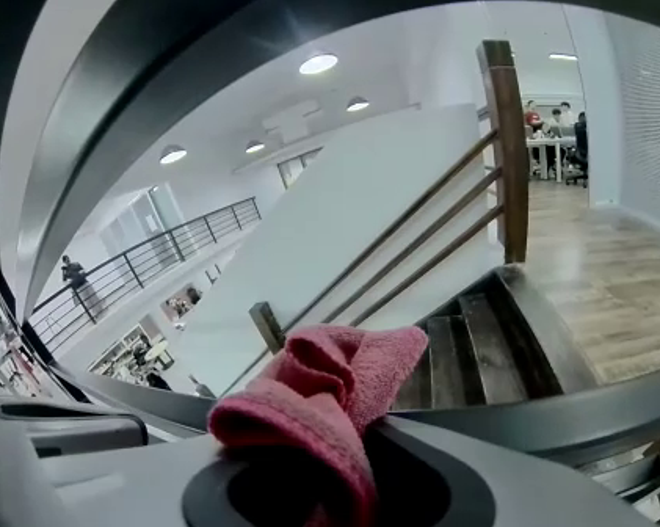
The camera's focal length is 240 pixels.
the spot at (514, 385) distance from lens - 0.67 m
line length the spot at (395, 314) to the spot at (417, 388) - 0.60 m
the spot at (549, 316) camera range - 0.73 m
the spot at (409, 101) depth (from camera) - 5.13 m
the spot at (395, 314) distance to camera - 1.61 m
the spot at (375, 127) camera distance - 1.27 m
